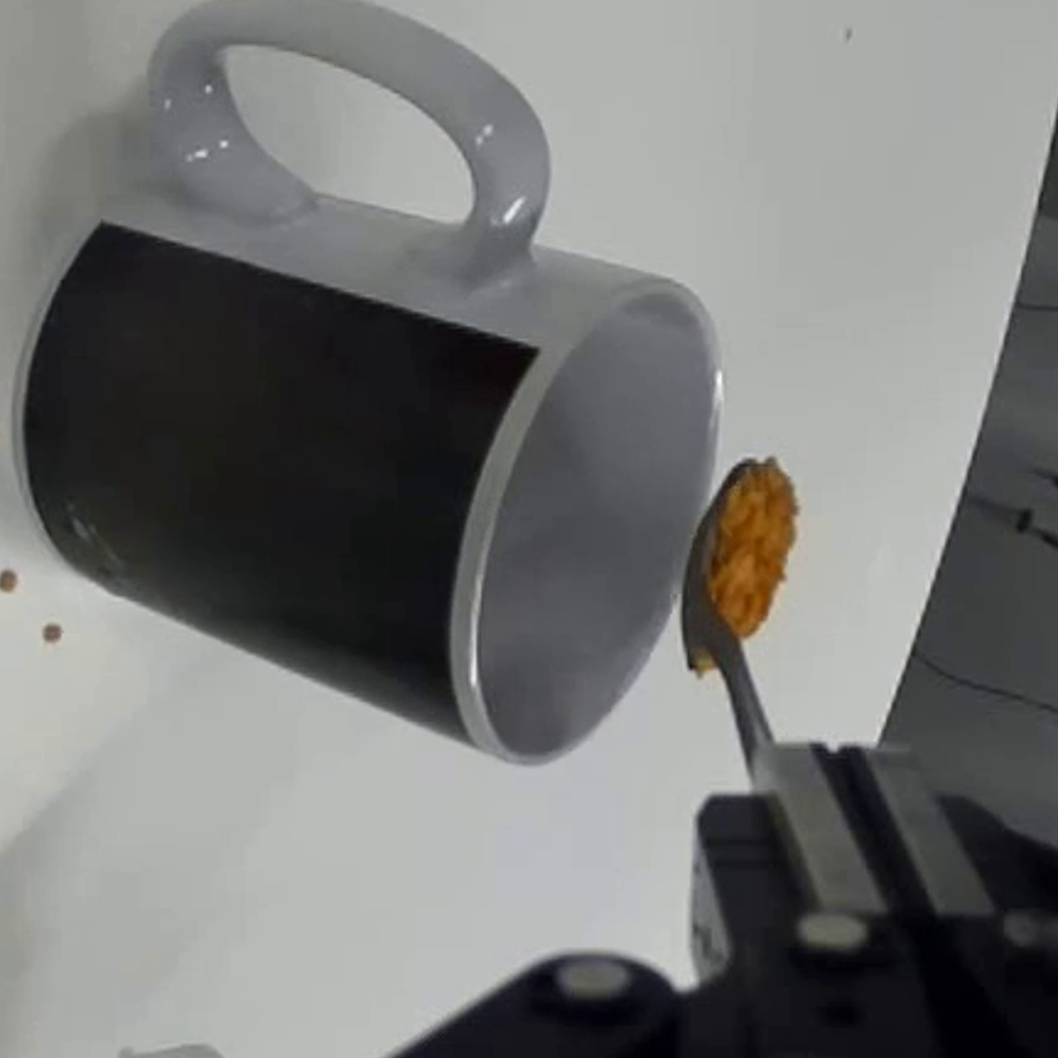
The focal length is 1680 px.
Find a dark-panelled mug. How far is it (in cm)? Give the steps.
Location: (364, 403)
Opposite edges: (270, 658), (517, 91)
Apparent span = sqrt((517 - 270)**2 + (658 - 91)**2) = 618 px
Real span ~ 10.1 cm
Depth = focal length * real span / apparent span = 1680 * 10.1 / 618 = 27.5 cm
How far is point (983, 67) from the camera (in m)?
0.70
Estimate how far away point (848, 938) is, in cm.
12.1
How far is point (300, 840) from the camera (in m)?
0.43
